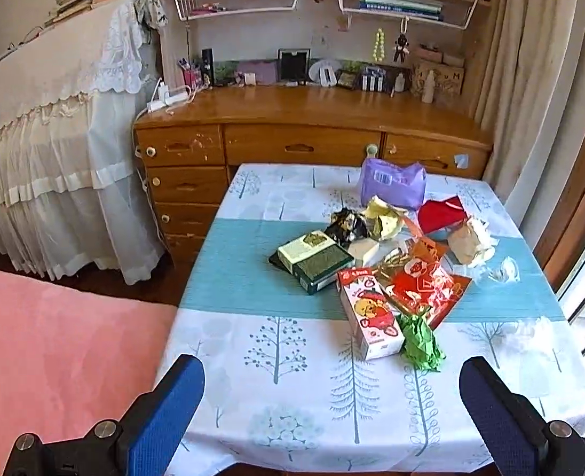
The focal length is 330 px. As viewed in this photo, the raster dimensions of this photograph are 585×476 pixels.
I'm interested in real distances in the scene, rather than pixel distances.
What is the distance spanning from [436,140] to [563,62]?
0.54 metres

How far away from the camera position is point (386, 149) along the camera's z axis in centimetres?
110.5

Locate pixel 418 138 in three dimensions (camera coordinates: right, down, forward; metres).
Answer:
(0.429, -0.353, 1.047)

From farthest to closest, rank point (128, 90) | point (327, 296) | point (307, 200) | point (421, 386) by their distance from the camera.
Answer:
point (128, 90), point (307, 200), point (327, 296), point (421, 386)

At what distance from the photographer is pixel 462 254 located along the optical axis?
612 mm

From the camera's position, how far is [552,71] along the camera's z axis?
59.4 cm

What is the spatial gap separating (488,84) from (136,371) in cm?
143.4

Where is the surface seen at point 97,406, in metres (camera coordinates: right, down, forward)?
(-0.427, 0.343, 0.544)

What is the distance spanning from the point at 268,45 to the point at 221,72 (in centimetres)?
28.1

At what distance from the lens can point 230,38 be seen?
1455 millimetres

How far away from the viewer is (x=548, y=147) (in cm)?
74.5

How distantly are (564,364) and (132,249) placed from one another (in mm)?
1656

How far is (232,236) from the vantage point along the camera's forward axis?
2.299ft

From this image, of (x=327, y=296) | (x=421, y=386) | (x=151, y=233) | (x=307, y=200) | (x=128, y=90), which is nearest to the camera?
(x=421, y=386)

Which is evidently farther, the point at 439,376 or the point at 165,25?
the point at 165,25

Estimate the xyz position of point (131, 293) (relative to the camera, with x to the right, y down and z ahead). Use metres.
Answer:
(-0.842, 0.271, 1.547)

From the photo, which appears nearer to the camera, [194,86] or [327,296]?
[327,296]

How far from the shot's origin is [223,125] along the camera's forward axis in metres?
1.16

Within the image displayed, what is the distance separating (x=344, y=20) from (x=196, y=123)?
858mm

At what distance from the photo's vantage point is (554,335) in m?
0.45

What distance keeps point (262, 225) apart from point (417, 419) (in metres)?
0.50

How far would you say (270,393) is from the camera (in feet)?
1.43

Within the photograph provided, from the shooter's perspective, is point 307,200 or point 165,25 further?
point 165,25
